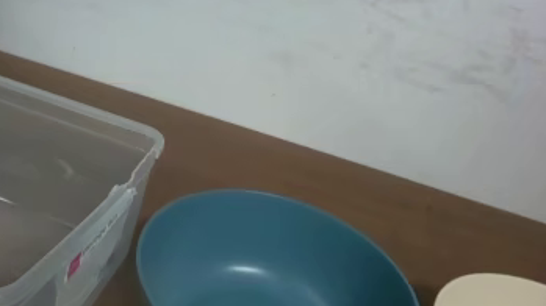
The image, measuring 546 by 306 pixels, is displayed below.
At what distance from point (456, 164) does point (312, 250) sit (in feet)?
1.076

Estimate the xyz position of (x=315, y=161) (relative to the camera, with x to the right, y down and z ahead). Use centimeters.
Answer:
(4.8, 1.1, 62.0)

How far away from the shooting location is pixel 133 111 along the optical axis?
1.962 ft

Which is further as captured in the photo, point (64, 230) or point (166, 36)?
point (166, 36)

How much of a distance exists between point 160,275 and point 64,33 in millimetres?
441

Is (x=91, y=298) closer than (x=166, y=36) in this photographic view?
Yes

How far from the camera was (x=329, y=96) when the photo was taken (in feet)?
2.035

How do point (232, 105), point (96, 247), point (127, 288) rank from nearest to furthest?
point (96, 247)
point (127, 288)
point (232, 105)

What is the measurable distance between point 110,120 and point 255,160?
26.1 centimetres

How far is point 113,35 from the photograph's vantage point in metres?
0.624

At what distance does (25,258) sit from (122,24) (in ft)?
1.215

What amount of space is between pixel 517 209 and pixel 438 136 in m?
0.134

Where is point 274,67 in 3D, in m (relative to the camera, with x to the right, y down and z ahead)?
(0.000, -0.101, 0.615)

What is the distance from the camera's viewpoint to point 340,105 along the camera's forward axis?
0.623 metres

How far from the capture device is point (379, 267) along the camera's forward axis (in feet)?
1.130

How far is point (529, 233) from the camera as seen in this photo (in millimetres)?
613

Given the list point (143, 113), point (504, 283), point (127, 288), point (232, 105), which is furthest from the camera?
point (232, 105)

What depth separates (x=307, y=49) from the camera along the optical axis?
1.971 ft

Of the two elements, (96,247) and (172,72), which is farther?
(172,72)

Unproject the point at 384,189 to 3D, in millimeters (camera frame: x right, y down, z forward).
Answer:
(124, 42, 602)

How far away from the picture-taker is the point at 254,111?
0.641m

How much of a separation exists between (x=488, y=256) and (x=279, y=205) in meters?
0.274

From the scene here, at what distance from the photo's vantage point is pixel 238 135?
623 mm
